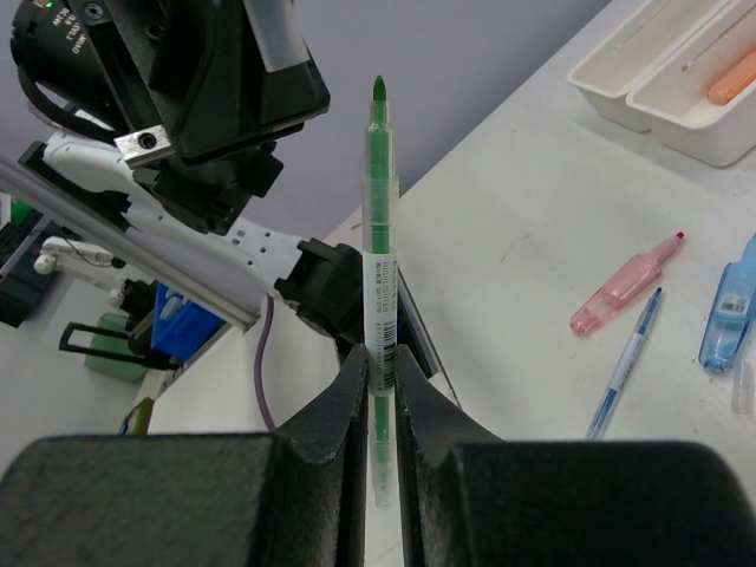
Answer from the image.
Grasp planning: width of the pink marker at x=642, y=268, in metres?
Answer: 0.025 metres
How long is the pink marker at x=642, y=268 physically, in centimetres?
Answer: 11.8 centimetres
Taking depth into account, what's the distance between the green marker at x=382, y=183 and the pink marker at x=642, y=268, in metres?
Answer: 0.321 metres
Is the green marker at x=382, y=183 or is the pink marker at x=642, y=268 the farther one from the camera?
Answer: the pink marker
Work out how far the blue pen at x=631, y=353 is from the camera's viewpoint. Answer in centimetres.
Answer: 34.8 centimetres
